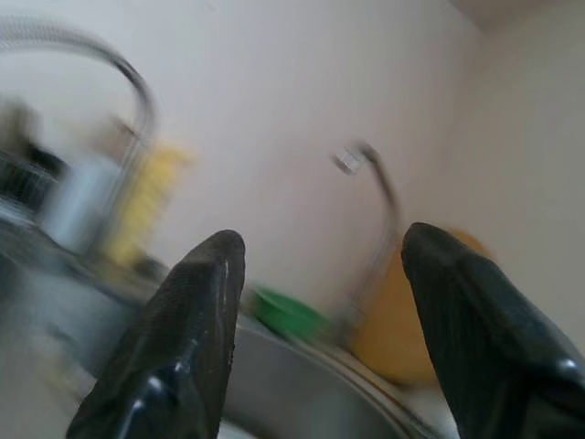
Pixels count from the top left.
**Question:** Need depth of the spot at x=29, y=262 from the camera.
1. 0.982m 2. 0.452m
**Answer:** 2

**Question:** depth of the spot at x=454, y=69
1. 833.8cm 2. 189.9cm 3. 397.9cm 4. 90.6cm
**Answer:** 4

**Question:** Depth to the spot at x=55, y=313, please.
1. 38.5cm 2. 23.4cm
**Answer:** 1

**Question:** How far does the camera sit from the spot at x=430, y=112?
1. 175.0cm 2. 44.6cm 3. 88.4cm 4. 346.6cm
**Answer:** 3

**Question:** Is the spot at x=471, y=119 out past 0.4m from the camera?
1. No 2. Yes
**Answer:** 2

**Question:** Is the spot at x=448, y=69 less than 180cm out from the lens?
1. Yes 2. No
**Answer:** 1

